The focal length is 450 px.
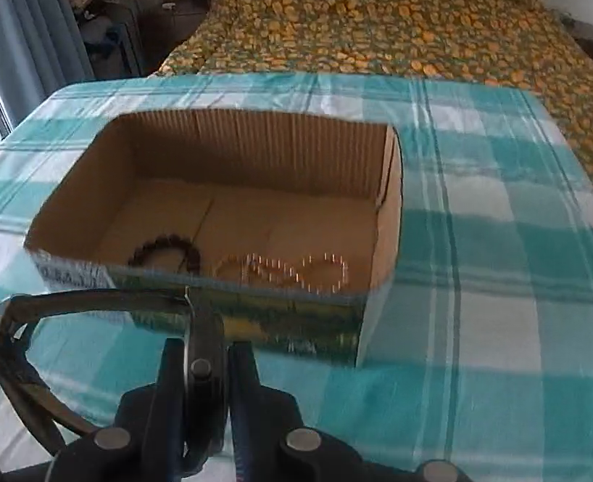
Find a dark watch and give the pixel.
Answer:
[40, 356]

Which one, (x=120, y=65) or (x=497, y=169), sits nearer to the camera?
(x=497, y=169)

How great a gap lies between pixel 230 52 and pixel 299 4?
0.482 m

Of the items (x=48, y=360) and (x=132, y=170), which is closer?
(x=48, y=360)

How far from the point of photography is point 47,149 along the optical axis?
0.579 metres

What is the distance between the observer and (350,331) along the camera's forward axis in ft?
0.972

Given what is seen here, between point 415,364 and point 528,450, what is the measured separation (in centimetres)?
11.6

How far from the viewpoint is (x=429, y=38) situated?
5.217ft

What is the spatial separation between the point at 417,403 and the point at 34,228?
0.341 m

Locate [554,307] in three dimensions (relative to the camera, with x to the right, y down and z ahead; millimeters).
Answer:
(240, 59, 356)

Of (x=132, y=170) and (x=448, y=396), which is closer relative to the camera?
(x=448, y=396)

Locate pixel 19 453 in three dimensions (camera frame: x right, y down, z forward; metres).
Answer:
(-0.203, 0.167, 0.265)

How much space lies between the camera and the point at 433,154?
0.526 meters

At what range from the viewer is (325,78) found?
69.0cm

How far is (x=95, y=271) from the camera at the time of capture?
0.308 m

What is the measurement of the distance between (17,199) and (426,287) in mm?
494

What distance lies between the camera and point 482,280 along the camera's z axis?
0.384 m

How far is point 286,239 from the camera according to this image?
0.423m
